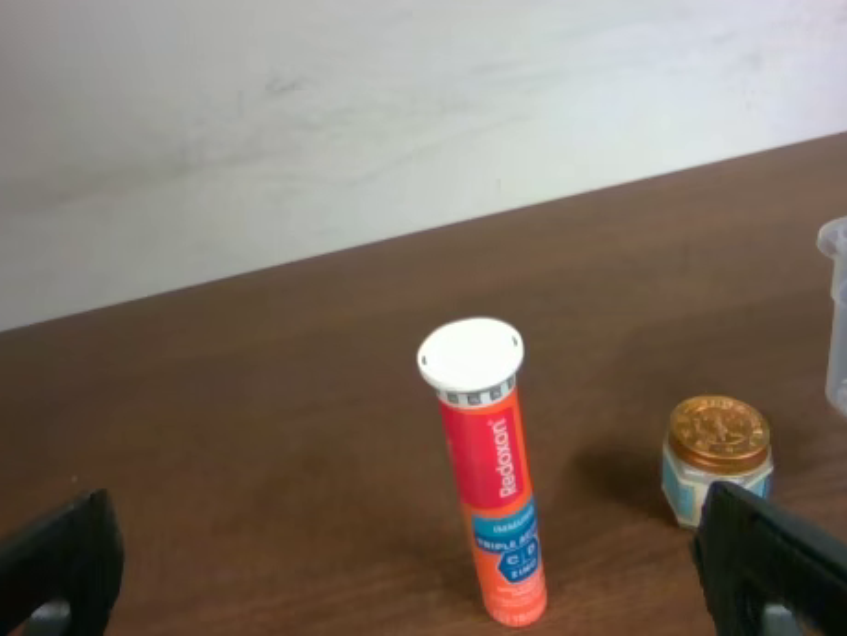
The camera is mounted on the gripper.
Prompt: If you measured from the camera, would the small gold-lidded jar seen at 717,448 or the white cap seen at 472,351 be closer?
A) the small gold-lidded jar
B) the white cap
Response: B

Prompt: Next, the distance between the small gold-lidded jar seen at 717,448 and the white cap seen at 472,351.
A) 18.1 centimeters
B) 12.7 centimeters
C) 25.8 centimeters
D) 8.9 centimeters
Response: B

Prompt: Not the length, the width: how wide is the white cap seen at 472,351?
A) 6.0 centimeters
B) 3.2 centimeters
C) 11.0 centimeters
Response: B

